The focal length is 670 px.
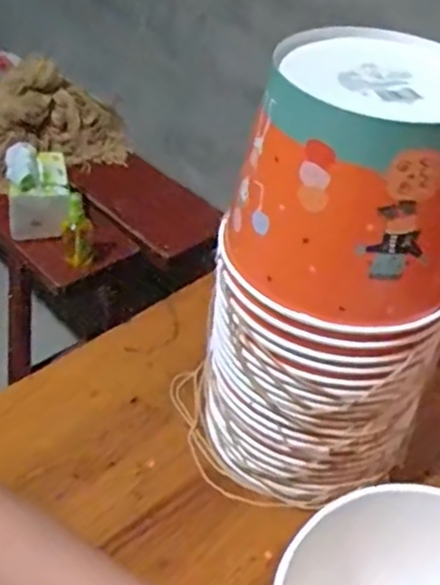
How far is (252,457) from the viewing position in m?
0.518

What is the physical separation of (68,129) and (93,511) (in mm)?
897

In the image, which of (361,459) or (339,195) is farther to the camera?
(361,459)

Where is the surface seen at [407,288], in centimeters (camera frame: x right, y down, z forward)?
(11.5, -0.2, 41.2)

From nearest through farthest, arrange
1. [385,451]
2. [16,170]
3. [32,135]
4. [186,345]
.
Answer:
[385,451] → [186,345] → [16,170] → [32,135]

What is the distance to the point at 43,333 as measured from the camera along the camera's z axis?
114.8cm

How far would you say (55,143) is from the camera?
1.243m

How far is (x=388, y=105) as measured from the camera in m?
0.370

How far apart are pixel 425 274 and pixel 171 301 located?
330 millimetres

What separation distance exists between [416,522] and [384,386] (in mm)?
88

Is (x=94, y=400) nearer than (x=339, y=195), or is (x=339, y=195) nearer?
(x=339, y=195)

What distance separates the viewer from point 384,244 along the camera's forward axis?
38.1 centimetres

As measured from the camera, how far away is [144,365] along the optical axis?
2.035 ft

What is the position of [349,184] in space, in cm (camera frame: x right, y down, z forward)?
(7.1, -5.9, 36.7)

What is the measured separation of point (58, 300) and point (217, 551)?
0.694 meters

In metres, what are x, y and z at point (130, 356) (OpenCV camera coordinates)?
(-0.083, 0.060, 0.627)

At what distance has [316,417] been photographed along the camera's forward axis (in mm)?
458

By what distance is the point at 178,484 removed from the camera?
0.533 meters

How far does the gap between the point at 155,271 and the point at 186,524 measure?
2.212 ft

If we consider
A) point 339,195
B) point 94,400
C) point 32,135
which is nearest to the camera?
point 339,195

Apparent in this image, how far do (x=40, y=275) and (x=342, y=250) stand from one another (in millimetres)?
767

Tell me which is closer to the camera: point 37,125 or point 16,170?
point 16,170

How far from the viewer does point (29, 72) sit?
1193mm
